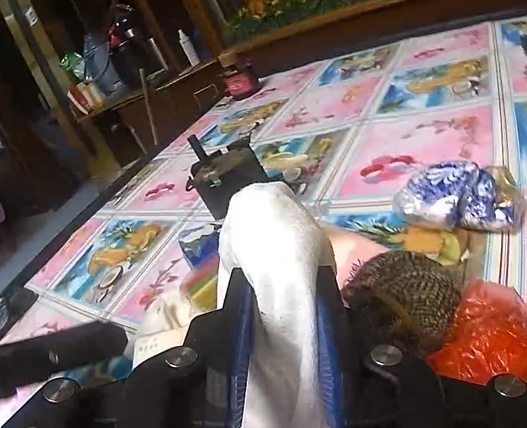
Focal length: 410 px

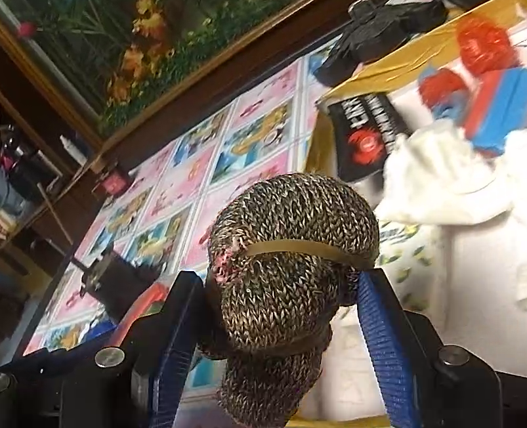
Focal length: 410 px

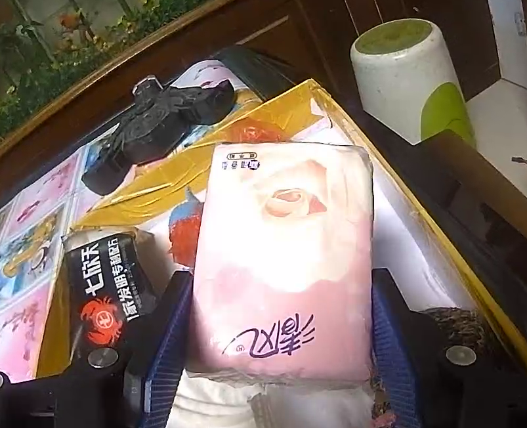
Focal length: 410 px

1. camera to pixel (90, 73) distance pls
119.2 centimetres
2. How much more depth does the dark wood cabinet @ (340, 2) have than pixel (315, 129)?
93.9 centimetres
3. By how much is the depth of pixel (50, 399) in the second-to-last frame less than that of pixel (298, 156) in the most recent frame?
5.2 centimetres
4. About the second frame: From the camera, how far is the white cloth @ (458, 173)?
23.8 centimetres
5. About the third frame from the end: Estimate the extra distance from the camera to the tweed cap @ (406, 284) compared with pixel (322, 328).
7.3 centimetres
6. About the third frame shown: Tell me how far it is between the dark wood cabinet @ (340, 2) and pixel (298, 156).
134.8 centimetres
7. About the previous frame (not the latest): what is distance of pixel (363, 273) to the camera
11.8 centimetres
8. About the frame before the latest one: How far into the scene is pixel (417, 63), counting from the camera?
36.8 centimetres
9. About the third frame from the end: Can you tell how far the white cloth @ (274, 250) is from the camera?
11.5 centimetres
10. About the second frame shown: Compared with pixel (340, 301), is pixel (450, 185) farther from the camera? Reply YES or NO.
YES
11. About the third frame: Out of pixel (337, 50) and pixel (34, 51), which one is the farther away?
pixel (337, 50)
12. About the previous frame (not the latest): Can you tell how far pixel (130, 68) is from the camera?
147.1 centimetres
